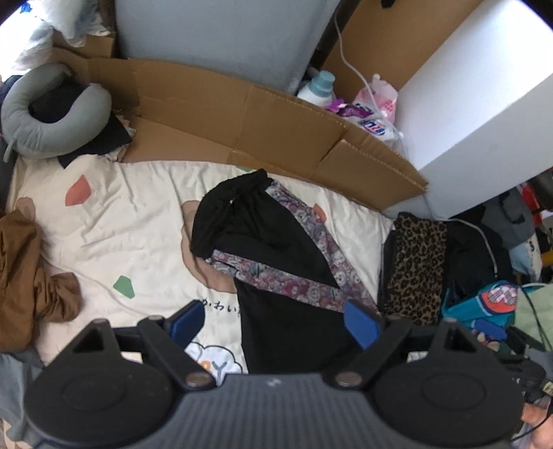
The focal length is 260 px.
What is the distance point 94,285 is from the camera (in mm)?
415

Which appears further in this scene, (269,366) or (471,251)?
(471,251)

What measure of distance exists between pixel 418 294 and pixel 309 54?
60.6cm

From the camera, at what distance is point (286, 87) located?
480 millimetres

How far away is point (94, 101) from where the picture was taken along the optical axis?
39.4 centimetres

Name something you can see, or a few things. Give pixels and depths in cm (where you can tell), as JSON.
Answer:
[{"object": "white box", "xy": [484, 100]}, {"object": "folded leopard-print garment", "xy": [415, 263], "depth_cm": 57.5}, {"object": "crumpled brown garment", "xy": [28, 266]}, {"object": "grey neck pillow", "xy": [52, 121]}, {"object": "cream printed blanket", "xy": [131, 221], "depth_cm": 46.3}]

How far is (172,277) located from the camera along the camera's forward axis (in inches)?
18.59

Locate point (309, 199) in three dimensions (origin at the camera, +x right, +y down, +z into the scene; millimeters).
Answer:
(75, -97, 604)

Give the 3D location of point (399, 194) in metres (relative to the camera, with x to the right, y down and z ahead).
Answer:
(0.284, -0.104, 0.547)

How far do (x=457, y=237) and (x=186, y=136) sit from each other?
0.82 metres

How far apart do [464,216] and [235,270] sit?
0.72m

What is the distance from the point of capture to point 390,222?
0.66 m

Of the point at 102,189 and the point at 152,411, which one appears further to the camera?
the point at 102,189

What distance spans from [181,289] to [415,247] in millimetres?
551

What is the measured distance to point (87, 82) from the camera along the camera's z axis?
1.330 feet

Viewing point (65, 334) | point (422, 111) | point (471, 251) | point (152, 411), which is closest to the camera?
point (152, 411)

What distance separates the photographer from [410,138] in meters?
0.53

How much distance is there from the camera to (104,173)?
1.475 ft
